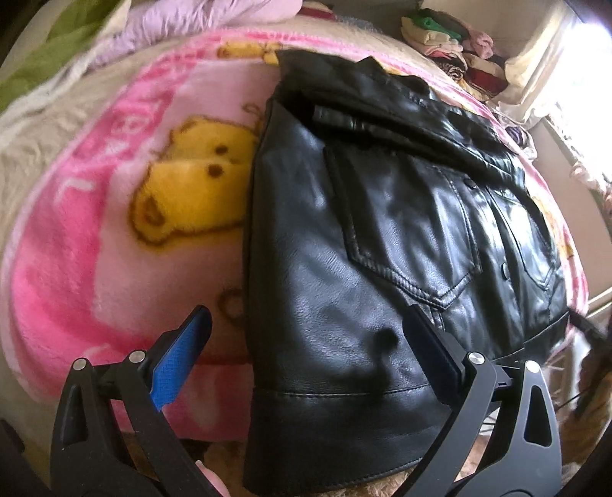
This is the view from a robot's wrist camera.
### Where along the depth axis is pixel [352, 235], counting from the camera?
13.6 cm

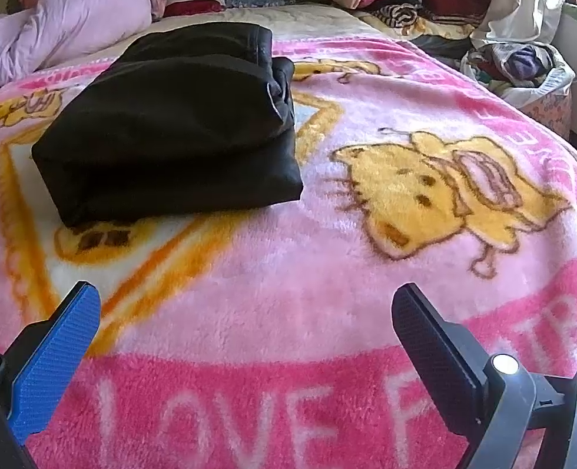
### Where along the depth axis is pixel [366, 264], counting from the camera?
23.2 cm

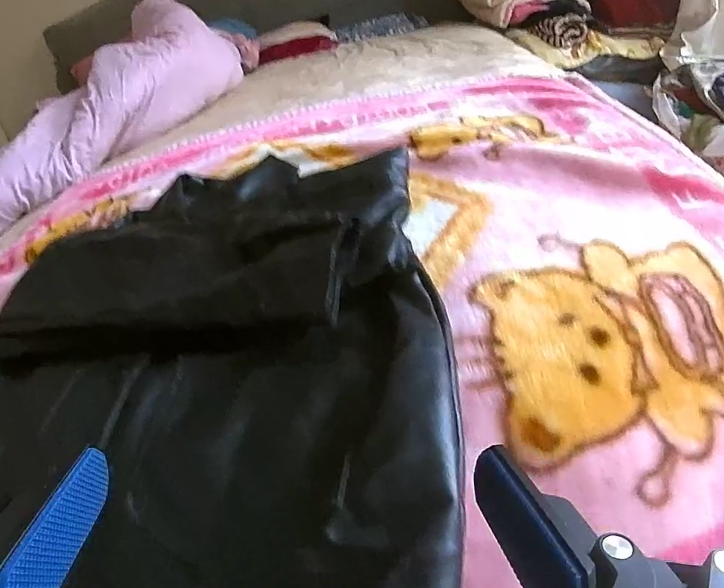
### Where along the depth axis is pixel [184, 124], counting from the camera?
107.8 cm

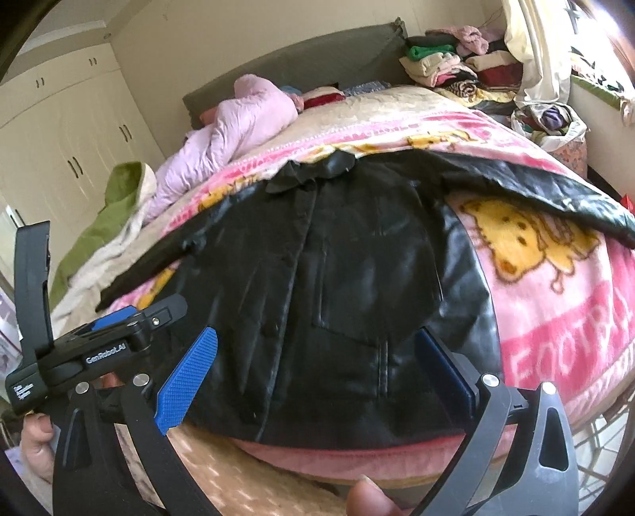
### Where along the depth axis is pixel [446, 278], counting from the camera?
21.3 cm

